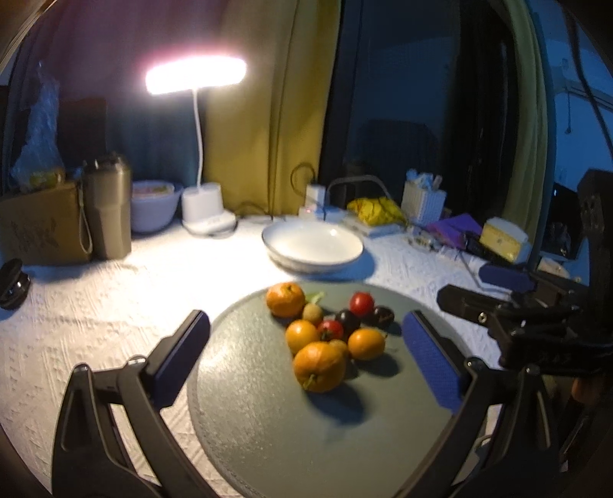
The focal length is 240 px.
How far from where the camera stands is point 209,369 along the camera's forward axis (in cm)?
18.1

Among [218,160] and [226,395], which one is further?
[218,160]

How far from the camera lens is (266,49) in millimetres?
330

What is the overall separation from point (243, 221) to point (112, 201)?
11.84 inches

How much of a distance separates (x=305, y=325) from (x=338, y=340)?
0.130ft

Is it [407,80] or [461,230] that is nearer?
[461,230]

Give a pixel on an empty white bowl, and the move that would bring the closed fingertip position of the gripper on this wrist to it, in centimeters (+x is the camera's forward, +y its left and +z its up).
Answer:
(312, 245), offset (30.0, -1.5, 3.8)

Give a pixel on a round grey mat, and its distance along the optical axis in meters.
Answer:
(267, 429), 0.138 meters

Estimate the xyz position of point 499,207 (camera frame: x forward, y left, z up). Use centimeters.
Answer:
(77.4, -87.7, 18.3)

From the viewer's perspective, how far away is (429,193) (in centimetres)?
54.8

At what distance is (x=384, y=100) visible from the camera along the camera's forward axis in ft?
1.95

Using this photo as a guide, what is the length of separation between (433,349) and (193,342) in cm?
9.9

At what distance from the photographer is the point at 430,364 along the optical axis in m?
0.08

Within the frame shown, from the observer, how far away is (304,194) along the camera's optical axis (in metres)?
0.56

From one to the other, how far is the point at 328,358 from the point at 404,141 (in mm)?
788

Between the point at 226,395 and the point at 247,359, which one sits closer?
the point at 226,395

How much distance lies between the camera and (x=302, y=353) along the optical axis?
6.43 inches

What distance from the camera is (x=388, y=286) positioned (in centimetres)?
34.6

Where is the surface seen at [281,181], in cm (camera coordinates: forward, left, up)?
(53.3, 5.5, 15.6)
